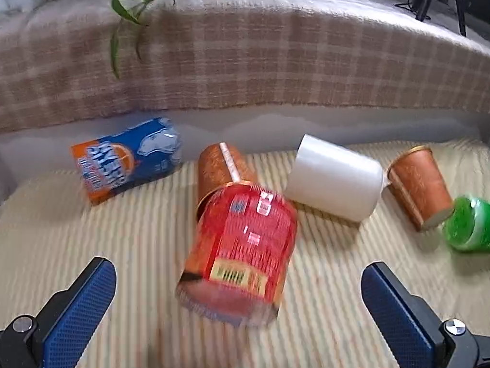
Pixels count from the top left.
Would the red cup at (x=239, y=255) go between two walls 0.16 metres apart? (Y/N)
Y
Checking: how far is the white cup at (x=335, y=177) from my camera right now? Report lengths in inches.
about 11.2 inches
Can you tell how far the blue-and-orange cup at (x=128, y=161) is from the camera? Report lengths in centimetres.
about 30.2 centimetres
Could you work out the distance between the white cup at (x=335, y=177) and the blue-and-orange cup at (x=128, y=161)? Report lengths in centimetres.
about 21.5 centimetres
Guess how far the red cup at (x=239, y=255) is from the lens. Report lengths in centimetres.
about 19.4 centimetres
